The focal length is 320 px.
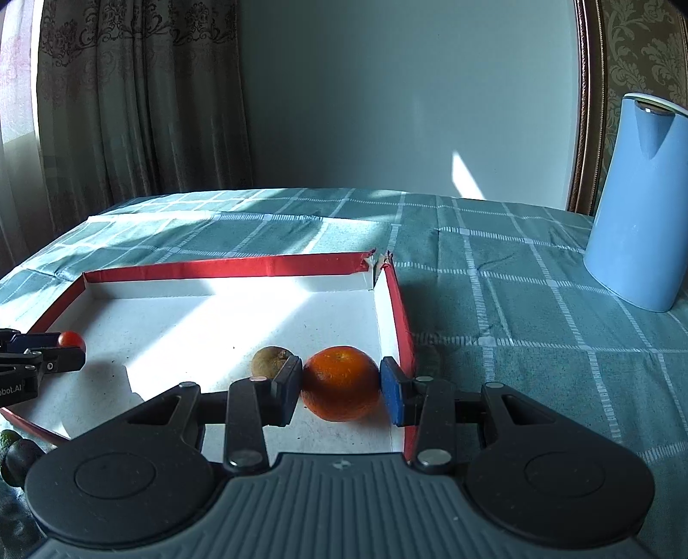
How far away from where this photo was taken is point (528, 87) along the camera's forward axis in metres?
0.672

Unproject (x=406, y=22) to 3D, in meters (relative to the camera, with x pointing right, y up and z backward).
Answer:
(0.205, 0.839, -0.742)

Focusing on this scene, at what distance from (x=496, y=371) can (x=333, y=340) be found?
0.119 metres

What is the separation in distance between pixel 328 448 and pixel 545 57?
40.68 inches

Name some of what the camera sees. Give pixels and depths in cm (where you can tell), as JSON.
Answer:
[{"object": "brownish round fruit", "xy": [269, 360], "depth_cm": 16.8}, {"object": "tall light-blue jug", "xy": [641, 207]}, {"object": "orange mandarin", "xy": [340, 383], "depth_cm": 13.2}, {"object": "tomato", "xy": [71, 339], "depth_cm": 17.8}]

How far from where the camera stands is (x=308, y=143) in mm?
1131

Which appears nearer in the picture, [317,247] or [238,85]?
[317,247]

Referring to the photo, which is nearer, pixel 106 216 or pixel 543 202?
pixel 106 216

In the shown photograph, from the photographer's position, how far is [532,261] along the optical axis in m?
0.325

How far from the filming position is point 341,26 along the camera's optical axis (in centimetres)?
83.8

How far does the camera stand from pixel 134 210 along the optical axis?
0.580m

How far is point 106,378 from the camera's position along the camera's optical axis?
0.633 feet

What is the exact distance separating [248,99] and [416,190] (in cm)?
79.7

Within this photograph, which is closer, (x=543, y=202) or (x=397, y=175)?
(x=543, y=202)

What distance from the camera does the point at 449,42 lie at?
723 mm

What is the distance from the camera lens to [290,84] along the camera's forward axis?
1035 mm

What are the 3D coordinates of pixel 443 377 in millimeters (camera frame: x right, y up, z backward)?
(66, -59, -198)

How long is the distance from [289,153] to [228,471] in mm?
1283
